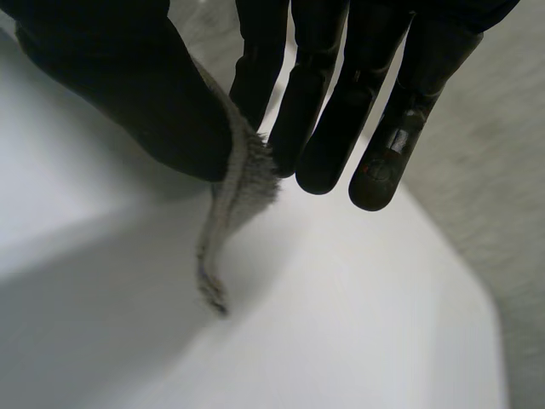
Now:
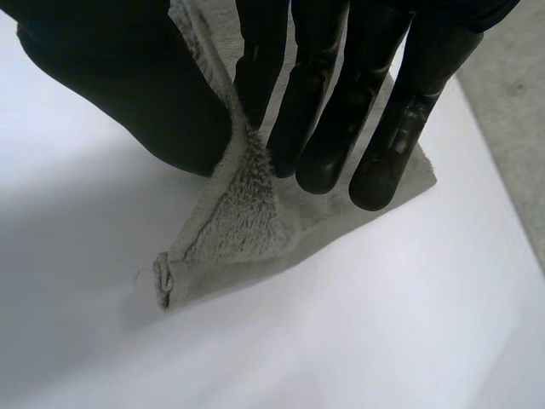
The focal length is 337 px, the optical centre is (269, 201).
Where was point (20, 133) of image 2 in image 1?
out of view
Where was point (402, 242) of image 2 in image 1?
[307, 249]
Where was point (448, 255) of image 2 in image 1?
[359, 249]
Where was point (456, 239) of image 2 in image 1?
[362, 231]
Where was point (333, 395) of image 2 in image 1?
out of view
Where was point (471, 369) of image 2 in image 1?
[418, 363]
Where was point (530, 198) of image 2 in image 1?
[415, 178]
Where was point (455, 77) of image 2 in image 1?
hidden
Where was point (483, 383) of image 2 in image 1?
[433, 374]
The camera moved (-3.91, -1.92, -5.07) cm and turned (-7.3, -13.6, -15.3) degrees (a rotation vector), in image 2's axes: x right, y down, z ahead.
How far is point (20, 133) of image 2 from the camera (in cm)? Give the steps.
Match in image 1: out of view, so can't triangulate
Depth by eye ~ 17.2 cm
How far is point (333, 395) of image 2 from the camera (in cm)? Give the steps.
Match in image 1: out of view, so can't triangulate
Depth by eye ~ 24.0 cm
